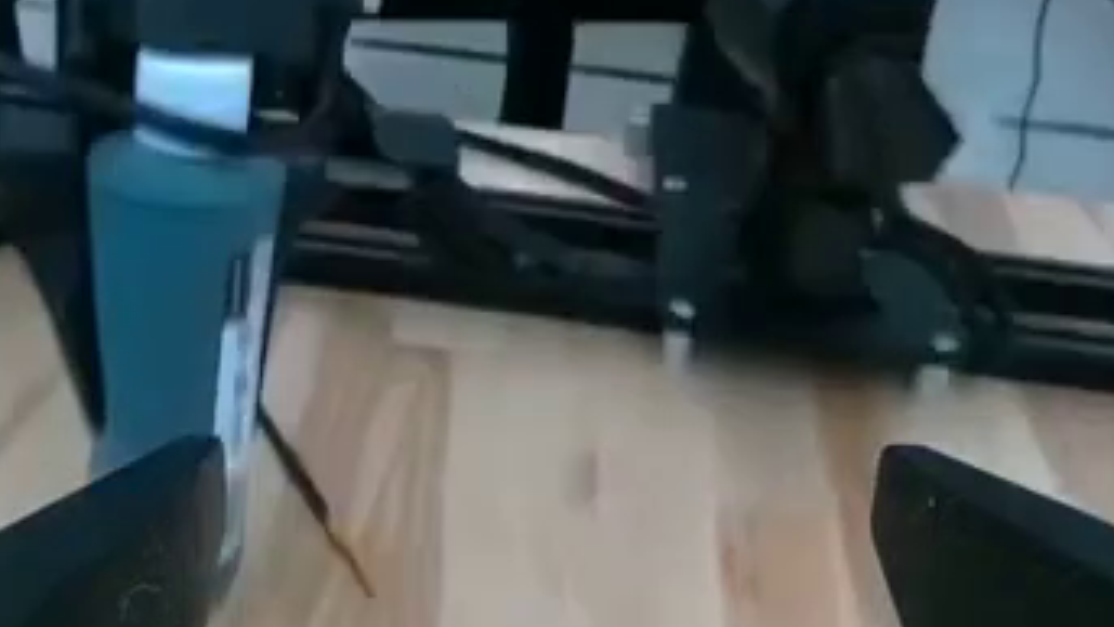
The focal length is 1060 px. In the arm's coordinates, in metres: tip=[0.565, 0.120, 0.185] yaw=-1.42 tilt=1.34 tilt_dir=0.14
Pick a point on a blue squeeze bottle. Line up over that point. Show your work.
Blue squeeze bottle: at (189, 277)
Going straight down, the gripper lands: below the picture
Error right in the picture ≈ -0.072 m
Error up in the picture ≈ 0.135 m
Picture right, in the arm's axes = (cos(yaw), sin(yaw)) = (cos(-1.42), sin(-1.42)) = (0.150, -0.989)
Picture up, in the arm's axes = (-sin(yaw), cos(yaw)) = (0.989, 0.150)
Move = error right × picture right + error up × picture up = -0.072 × (0.150, -0.989) + 0.135 × (0.989, 0.150) = (0.123, 0.091) m
Target = tip + move = (0.565, 0.120) + (0.123, 0.091) = (0.688, 0.211) m
Distance to move = √(0.123² + 0.091²) = 0.153 m
Lined up to begin with (within 0.02 m)? 0.153 ≥ 0.02, so no
